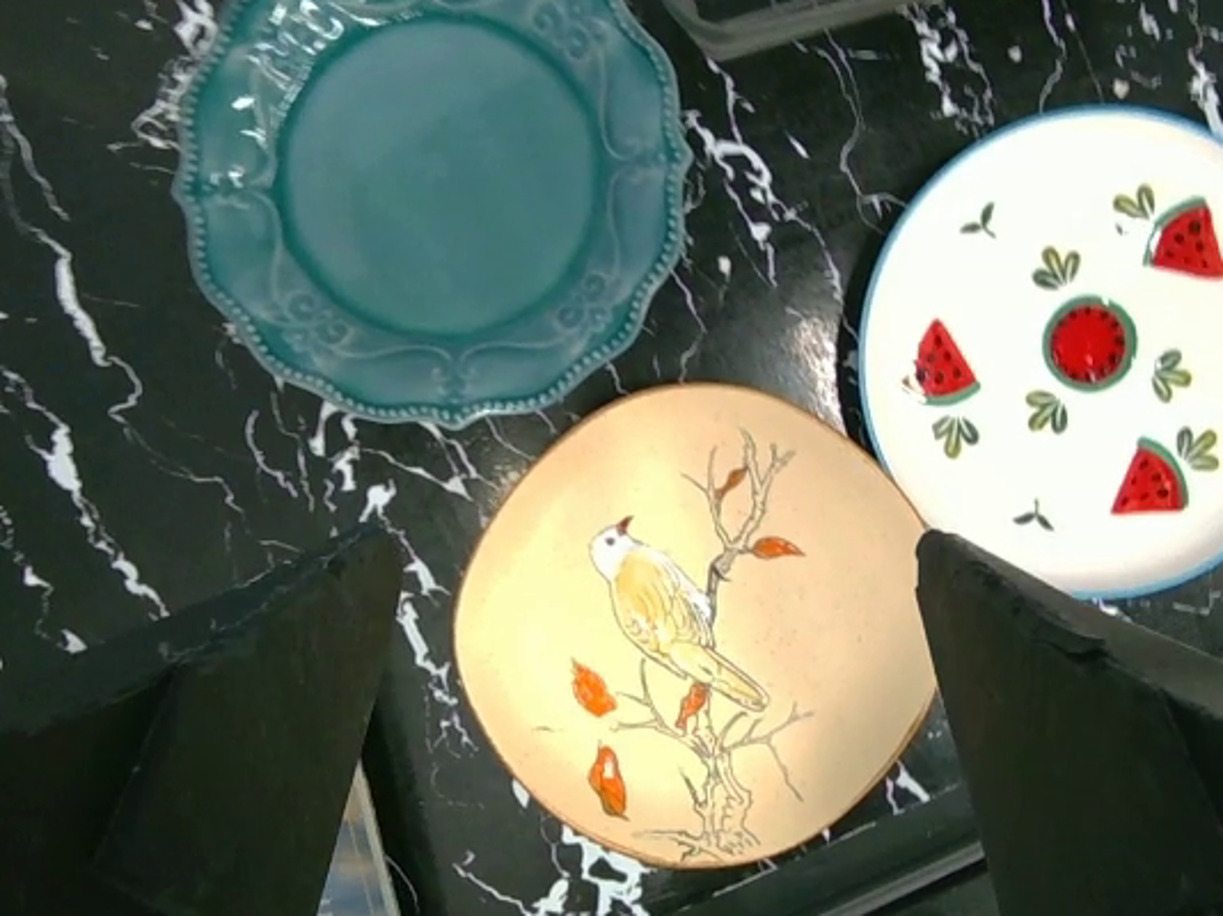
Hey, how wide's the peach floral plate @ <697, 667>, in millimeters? I'd put it at 198mm.
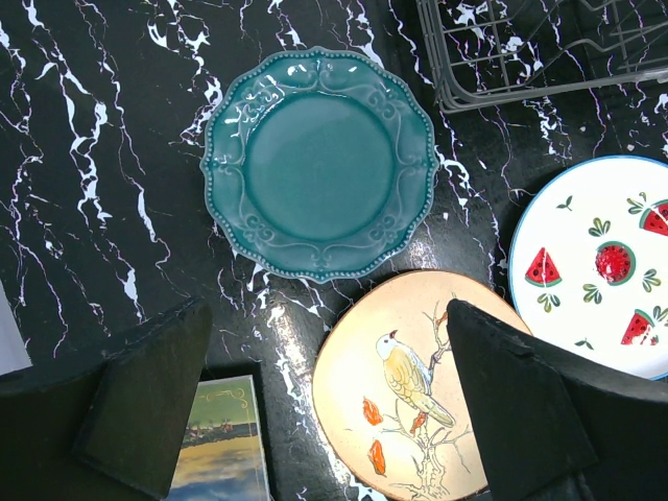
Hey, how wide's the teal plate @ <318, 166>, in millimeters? I'd put it at 199mm.
